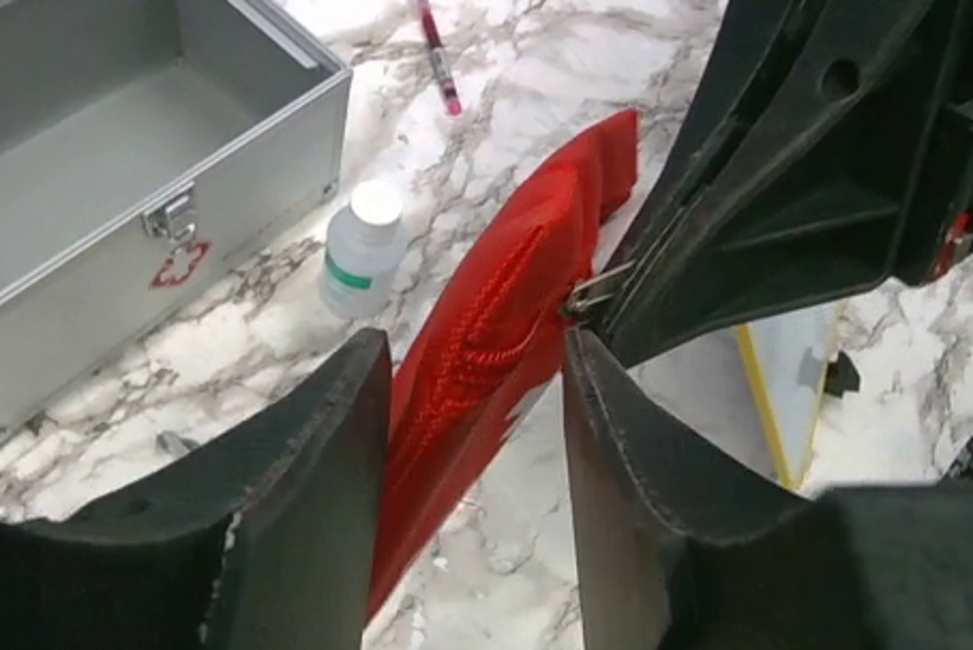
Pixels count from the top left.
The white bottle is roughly 4.3 cm across.
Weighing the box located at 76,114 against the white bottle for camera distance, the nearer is the white bottle.
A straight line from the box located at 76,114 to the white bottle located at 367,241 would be 23.8 cm long.
